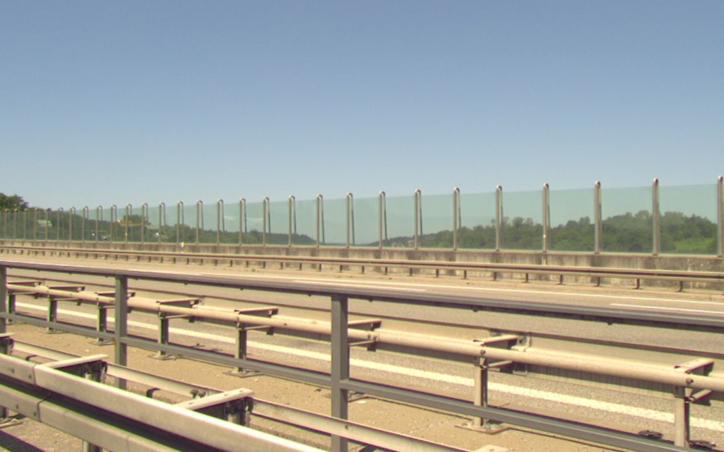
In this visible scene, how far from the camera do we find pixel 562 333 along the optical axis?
11417 millimetres

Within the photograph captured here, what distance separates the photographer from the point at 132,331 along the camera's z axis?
10.5 m

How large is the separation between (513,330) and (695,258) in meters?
13.2

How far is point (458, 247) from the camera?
27759mm

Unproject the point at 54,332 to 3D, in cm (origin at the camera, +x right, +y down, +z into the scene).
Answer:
(-420, 141, 949)

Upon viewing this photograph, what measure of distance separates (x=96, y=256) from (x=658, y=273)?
35.7m

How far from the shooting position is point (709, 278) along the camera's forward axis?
2043cm

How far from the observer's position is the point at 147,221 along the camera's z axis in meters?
44.0

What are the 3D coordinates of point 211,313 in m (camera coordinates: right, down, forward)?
(-1.51, 0.85, 6.92)

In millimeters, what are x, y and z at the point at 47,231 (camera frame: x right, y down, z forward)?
(-24235, 427, 53404)

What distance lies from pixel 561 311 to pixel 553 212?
1052cm

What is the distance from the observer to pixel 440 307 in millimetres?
16006

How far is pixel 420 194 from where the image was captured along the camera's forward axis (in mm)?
29292

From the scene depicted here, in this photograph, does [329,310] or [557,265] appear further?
[557,265]

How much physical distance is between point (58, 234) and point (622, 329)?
4827cm

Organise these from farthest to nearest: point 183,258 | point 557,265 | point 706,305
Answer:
point 183,258 > point 557,265 > point 706,305

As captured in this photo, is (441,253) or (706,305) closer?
(706,305)

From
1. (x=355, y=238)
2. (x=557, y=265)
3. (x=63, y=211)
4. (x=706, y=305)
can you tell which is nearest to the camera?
(x=706, y=305)

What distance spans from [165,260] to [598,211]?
994 inches

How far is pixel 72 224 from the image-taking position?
50643 millimetres

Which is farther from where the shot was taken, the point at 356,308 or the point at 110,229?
the point at 110,229

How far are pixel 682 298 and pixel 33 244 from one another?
49.1m

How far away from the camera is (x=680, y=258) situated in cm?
2211
